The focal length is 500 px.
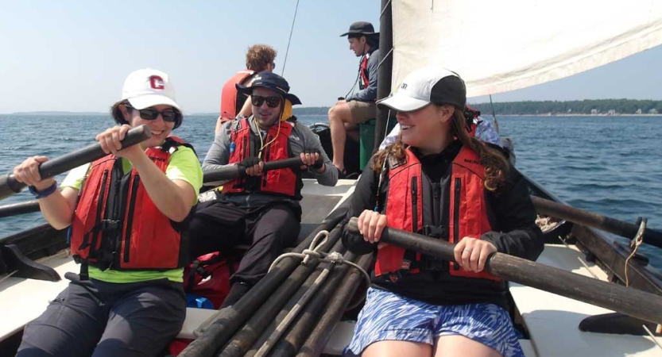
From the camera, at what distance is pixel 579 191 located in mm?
10836

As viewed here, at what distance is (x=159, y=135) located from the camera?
2281mm

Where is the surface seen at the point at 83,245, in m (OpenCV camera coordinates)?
(-1.03, 0.28, 2.09)

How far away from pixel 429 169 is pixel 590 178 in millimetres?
12114

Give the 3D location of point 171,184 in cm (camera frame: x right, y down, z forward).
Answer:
(-64, 2, 200)

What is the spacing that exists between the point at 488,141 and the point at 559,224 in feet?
5.91

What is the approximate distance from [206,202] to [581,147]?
2229 centimetres

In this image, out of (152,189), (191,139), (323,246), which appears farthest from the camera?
(191,139)

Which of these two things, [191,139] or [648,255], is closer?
[648,255]

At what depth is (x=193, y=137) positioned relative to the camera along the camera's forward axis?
2431 cm

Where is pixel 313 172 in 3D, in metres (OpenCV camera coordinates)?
(-0.13, -0.04, 3.61)

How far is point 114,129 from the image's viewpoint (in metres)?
1.79

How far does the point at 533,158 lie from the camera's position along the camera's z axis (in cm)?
1798

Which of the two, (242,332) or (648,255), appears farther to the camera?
(648,255)

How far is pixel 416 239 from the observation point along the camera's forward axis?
1.84 m

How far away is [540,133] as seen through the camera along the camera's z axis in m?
35.2

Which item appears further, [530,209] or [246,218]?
[246,218]

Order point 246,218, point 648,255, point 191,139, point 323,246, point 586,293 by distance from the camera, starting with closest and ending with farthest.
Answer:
point 586,293
point 323,246
point 246,218
point 648,255
point 191,139

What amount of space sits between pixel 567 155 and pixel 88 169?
19548 millimetres

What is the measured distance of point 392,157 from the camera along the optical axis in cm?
217

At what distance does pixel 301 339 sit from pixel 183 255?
0.68 m

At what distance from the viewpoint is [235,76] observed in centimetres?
534

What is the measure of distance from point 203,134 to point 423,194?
89.8ft
